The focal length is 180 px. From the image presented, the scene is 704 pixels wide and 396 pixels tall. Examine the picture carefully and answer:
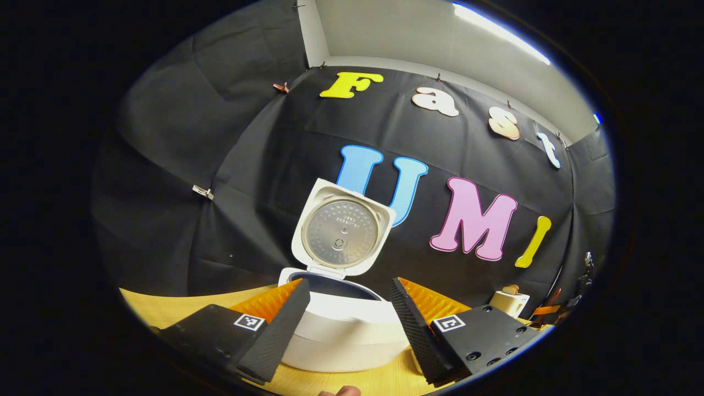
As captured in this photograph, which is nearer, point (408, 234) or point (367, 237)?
point (367, 237)

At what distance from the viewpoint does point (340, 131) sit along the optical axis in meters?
0.668

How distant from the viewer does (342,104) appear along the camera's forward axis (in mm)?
722

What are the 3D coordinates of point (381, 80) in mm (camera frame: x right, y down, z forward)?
(164, -775, 763)

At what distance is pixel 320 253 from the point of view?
0.439 m

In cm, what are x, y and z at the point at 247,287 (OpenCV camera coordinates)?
(-46.5, 43.5, 58.9)

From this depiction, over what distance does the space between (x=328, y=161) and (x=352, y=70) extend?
80.5 cm

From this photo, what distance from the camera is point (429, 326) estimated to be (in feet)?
0.216

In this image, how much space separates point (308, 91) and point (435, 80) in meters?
0.741

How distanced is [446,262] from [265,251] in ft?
2.349

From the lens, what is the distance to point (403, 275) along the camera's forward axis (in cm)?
57.0

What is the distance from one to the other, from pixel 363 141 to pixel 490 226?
24.32 inches

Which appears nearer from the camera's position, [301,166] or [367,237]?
[367,237]

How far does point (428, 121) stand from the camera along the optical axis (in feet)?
2.092

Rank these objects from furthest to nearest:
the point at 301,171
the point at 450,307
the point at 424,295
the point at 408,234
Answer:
the point at 301,171 > the point at 408,234 > the point at 424,295 > the point at 450,307

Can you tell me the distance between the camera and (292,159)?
0.673 meters

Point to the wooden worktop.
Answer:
(164, 310)

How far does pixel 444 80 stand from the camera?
0.693 metres
